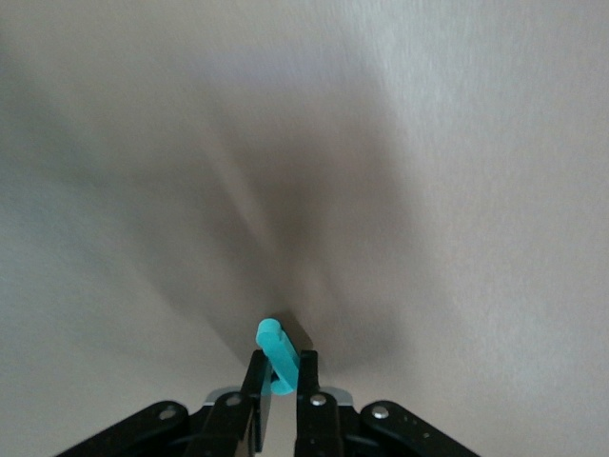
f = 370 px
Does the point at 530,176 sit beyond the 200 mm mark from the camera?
No
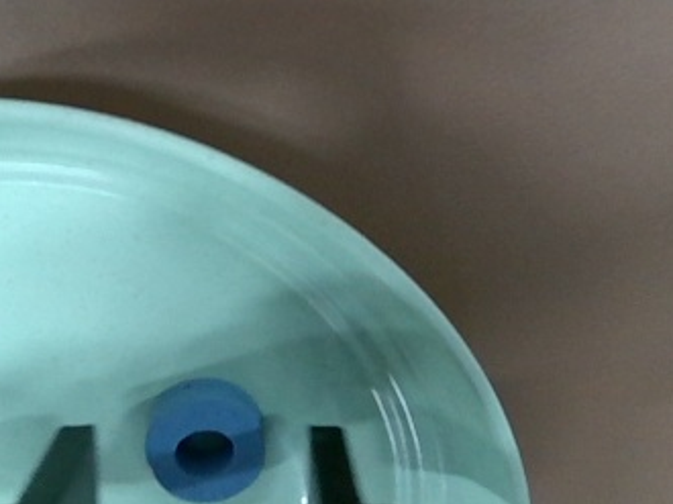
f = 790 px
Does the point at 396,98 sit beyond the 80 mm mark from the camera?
Yes
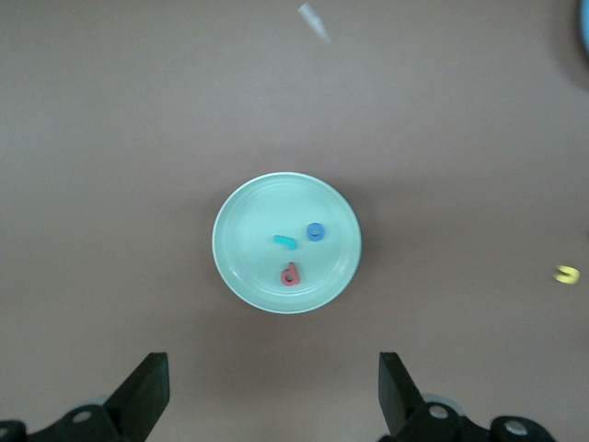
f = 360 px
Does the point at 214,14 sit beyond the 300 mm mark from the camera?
Yes
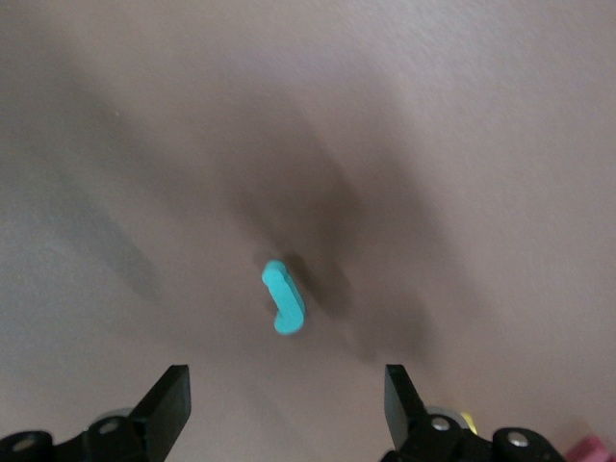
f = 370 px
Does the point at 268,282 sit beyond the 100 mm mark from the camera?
Yes
